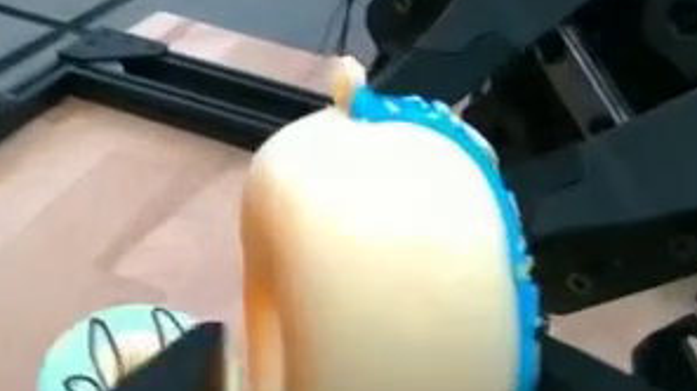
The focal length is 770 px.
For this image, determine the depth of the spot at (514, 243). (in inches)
Approx. 3.6 inches.
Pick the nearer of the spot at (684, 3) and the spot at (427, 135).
The spot at (427, 135).
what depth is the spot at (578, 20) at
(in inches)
Approx. 6.0 inches.
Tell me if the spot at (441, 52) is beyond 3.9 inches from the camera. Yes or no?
Yes.
